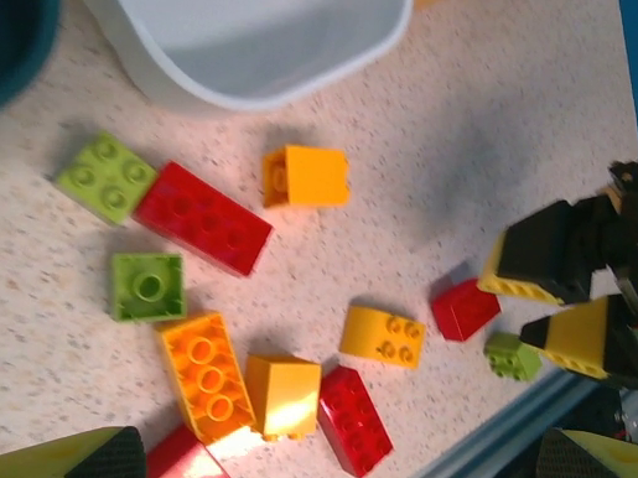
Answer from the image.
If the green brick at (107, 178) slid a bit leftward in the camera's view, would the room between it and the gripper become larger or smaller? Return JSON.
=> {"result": "larger"}
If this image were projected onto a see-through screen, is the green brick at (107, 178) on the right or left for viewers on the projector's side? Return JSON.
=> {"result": "left"}
